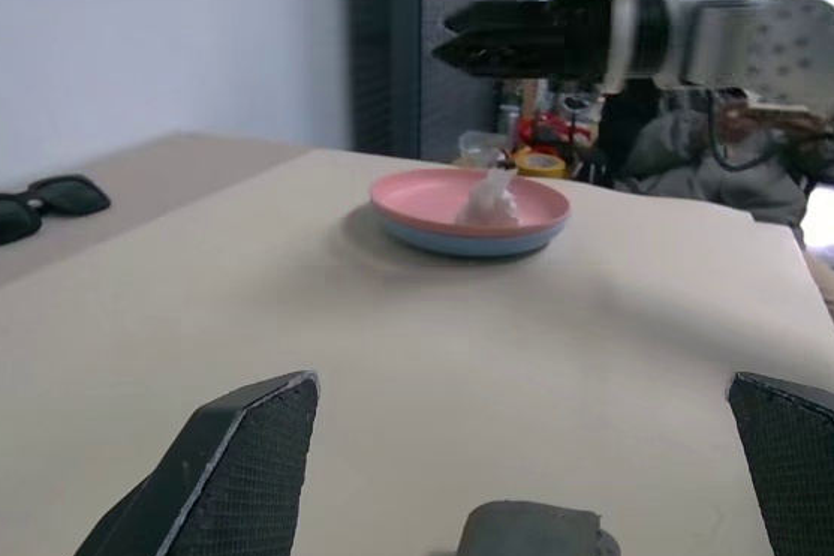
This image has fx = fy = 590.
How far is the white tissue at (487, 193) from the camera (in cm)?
49.7
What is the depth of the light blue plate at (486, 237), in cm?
52.3
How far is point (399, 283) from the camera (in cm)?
46.0
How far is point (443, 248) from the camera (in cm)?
50.1
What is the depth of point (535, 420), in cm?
32.4
